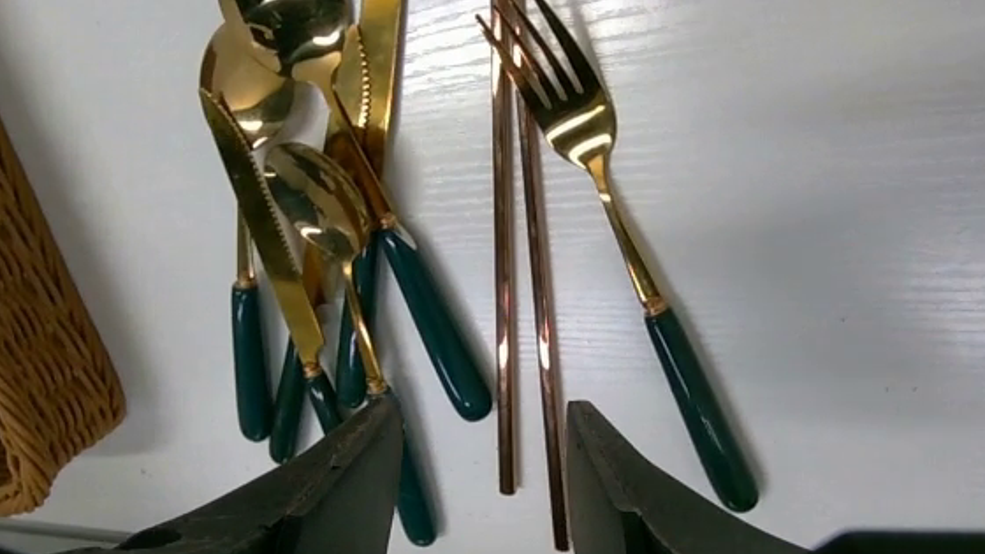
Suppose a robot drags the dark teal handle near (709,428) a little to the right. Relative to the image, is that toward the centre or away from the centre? Away from the centre
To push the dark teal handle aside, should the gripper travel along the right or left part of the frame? Right
